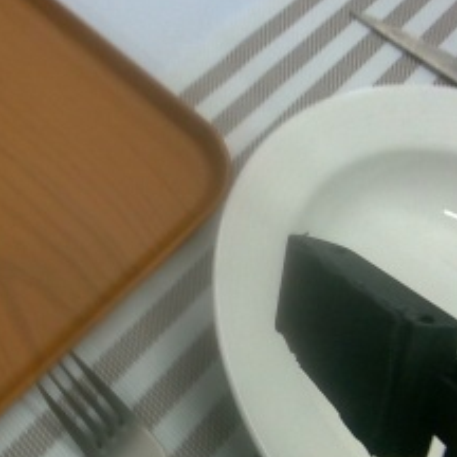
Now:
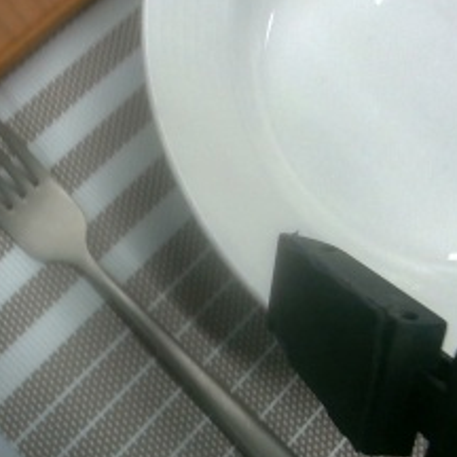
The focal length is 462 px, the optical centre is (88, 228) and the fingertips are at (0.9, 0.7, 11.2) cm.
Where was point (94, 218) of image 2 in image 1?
[172, 453]
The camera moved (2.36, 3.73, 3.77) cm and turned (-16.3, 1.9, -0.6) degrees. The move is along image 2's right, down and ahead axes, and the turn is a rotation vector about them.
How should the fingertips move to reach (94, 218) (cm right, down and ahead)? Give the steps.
Same point in image 1: (172, 453)
Lens distortion: small
Without the rotation = (172, 453) rotated by (16.3, -1.9, 0.6) degrees = (148, 307)
Parallax in y = 307 - 218 = 89 px
Pixels from centre = 307 - 228 = 79 px
Depth = (focal length * move down - pixels from centre * move ahead) / parallax = (462 * 3.73 - 79 * 3.77) / 89 = (1723.26 - 297.83) / 89 = 1425.43 / 89 = 16.0 cm
Right of the camera = (x - centre x) * depth / focal length = (94 - 88) * 16.0 / 462 = 0.2 cm
Down from the camera = (y - centre y) * depth / focal length = (218 - 228) * 16.0 / 462 = -0.3 cm
Offset = (right, down, depth) - fingertips = (0.2, -0.3, 16.0) - (0.9, 0.7, 11.2) = (-0.7, -1.0, 4.8) cm
Between the fingers? no
